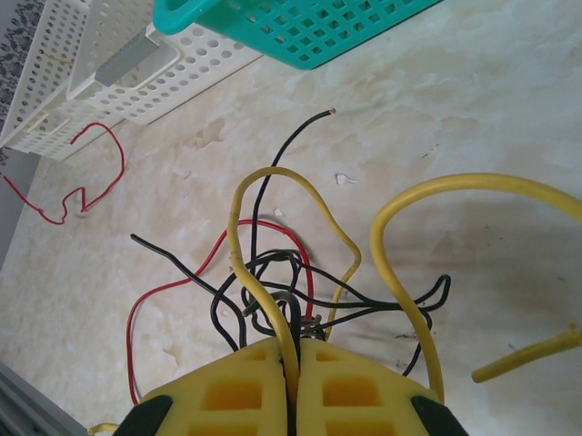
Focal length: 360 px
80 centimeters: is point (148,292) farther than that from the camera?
no

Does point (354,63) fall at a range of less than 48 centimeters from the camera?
yes

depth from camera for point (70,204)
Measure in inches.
19.6

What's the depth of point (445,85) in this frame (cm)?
19.9

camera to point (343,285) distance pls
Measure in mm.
199

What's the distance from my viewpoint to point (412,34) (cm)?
22.2

